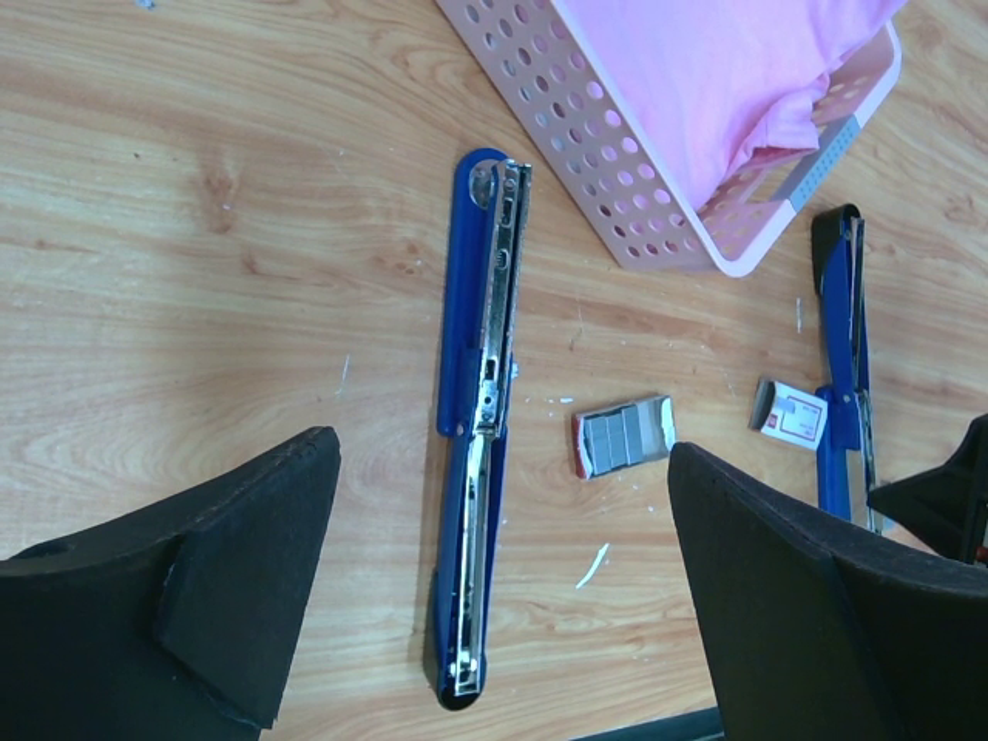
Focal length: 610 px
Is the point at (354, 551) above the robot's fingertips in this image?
No
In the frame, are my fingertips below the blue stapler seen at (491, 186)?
Yes
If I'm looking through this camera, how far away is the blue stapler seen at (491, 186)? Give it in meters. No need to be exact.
0.30m
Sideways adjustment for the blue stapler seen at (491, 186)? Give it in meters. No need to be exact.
Left: 0.01m
